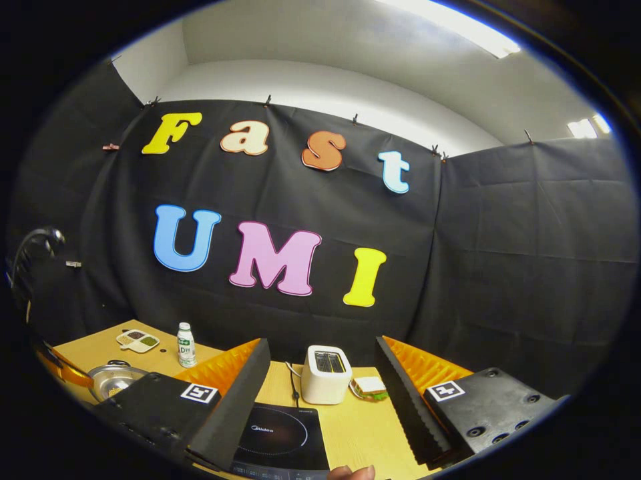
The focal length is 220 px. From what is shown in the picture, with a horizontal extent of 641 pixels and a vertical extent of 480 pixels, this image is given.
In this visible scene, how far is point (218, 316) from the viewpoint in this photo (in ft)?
2.800

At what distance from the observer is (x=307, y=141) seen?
1058 mm

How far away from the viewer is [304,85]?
4.088 feet

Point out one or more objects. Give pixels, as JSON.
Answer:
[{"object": "cooktop", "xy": [284, 437]}, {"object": "pot", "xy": [113, 377]}]

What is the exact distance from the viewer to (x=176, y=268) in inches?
32.21

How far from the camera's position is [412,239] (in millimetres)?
1068

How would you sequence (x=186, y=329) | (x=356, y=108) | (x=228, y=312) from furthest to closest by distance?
1. (x=356, y=108)
2. (x=228, y=312)
3. (x=186, y=329)

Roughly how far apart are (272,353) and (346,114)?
171.6 centimetres

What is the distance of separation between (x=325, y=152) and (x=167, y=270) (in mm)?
1049

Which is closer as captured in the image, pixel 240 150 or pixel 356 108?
pixel 240 150

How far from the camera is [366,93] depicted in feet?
4.916

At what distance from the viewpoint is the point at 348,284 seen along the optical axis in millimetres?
973

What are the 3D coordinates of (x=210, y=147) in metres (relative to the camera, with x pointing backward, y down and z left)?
(-0.914, -0.547, 0.567)

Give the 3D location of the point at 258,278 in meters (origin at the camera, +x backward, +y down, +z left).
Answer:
(-0.911, 0.192, 0.274)

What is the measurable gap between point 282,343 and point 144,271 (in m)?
0.780

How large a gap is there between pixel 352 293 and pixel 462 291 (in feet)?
1.785

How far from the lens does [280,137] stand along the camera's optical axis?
101.6 cm

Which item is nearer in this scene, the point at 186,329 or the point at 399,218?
the point at 186,329
